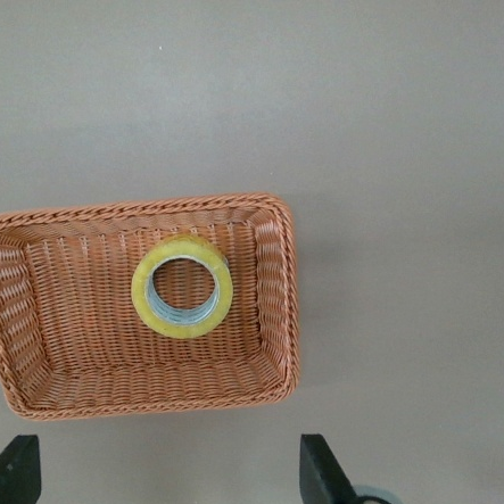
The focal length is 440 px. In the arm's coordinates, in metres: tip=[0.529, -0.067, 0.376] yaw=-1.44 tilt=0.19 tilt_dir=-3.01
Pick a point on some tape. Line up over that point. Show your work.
Tape: pixel (171, 321)
Spot straight below the gripper: (189, 257)
Offset right in the picture ≈ -0.022 m
Offset up in the picture ≈ -0.072 m
Picture right, in the arm's axes = (cos(yaw), sin(yaw)) = (cos(-1.44), sin(-1.44)) = (0.130, -0.991)
Picture up, in the arm's axes = (-sin(yaw), cos(yaw)) = (0.991, 0.130)
Move = offset right * picture right + offset up * picture up = -0.022 * (0.130, -0.991) + (-0.072) * (0.991, 0.130) = (-0.074, 0.012) m
New position = tip + move = (0.529, -0.067) + (-0.074, 0.012) = (0.455, -0.055) m
Length of the move = sqrt((-0.074)^2 + 0.012^2) = 0.075 m
Lined up before the move (within 0.02 m)? 0.075 >= 0.02, so no
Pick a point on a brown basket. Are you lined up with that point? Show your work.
Brown basket: pixel (75, 352)
Spot straight below the gripper: (189, 257)
Offset right in the picture ≈ -0.145 m
Offset up in the picture ≈ -0.129 m
Picture right, in the arm's axes = (cos(yaw), sin(yaw)) = (cos(-1.44), sin(-1.44)) = (0.130, -0.991)
Picture up, in the arm's axes = (-sin(yaw), cos(yaw)) = (0.991, 0.130)
Move = offset right * picture right + offset up * picture up = -0.145 * (0.130, -0.991) + (-0.129) * (0.991, 0.130) = (-0.147, 0.127) m
New position = tip + move = (0.529, -0.067) + (-0.147, 0.127) = (0.382, 0.060) m
Length of the move = sqrt((-0.147)^2 + 0.127^2) = 0.194 m
Lined up (within 0.02 m)? 0.194 >= 0.02, so no
